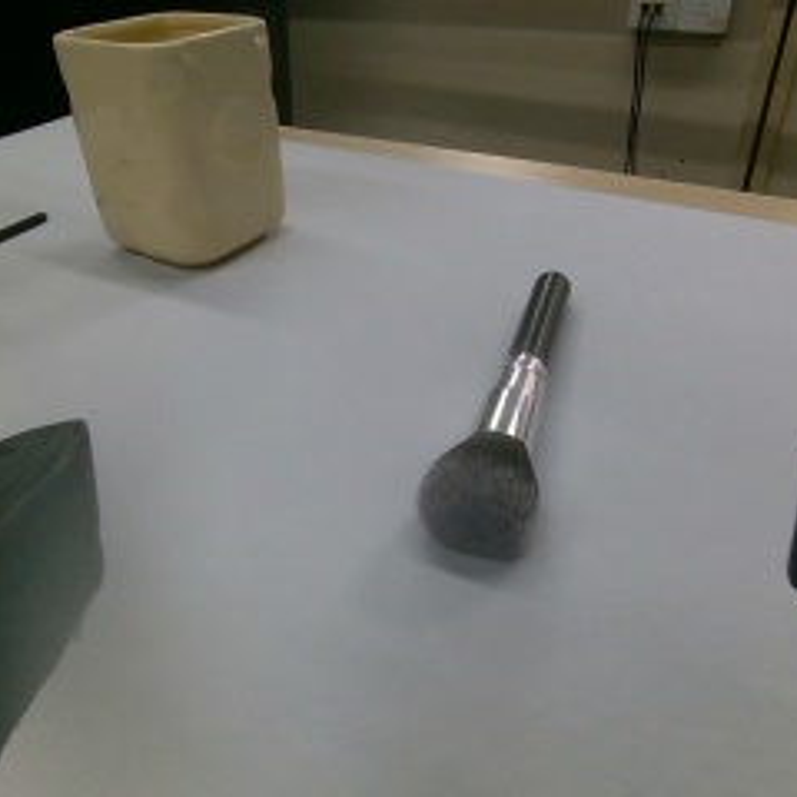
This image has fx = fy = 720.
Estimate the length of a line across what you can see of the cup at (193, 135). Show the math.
Actual size ≈ 9.6 cm
Endpoints: (85, 154), (275, 122)
Size in the image = √((275 − 85)² + (154 − 122)²) = 193 px
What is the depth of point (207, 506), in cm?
23.0
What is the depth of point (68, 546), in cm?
8.1
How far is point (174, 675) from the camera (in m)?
0.181
